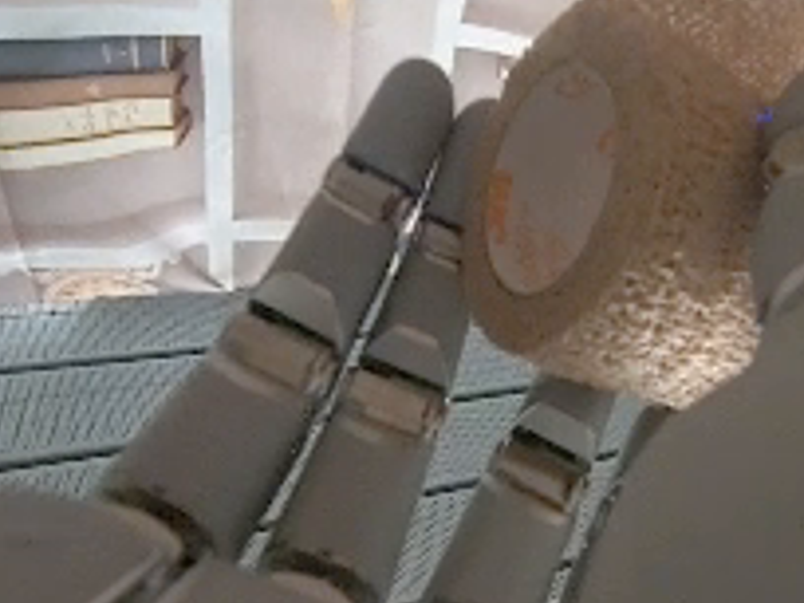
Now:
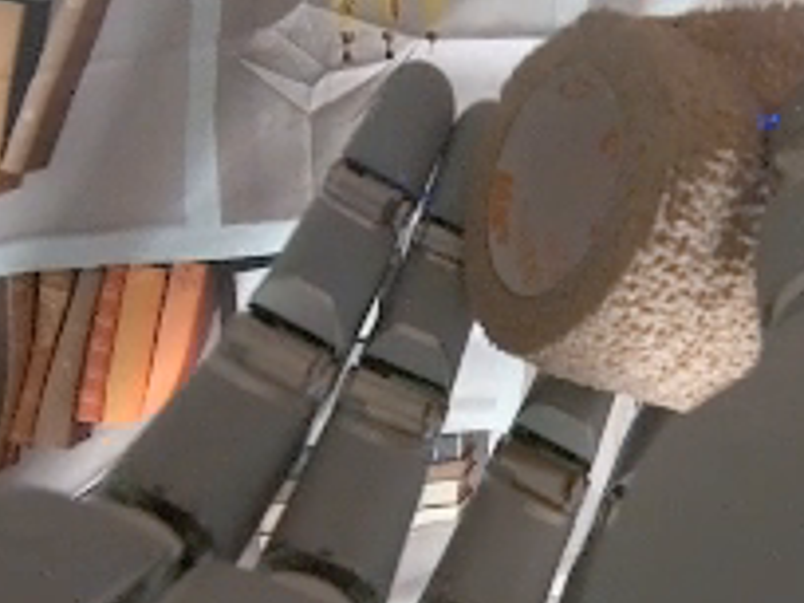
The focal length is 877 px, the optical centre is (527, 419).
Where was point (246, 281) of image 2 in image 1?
out of view
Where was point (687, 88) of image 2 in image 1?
moved
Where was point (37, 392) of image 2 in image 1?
out of view
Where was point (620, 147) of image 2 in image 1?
moved
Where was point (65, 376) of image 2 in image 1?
out of view
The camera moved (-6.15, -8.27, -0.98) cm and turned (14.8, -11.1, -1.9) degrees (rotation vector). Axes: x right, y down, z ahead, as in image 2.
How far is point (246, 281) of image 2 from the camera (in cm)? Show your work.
Same point in image 1: out of view, so can't triangulate
Depth by eye ≈ 48.7 cm
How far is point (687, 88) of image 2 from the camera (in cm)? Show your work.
Same point in image 1: it moved, so can't triangulate
Depth by eye ≈ 11.1 cm
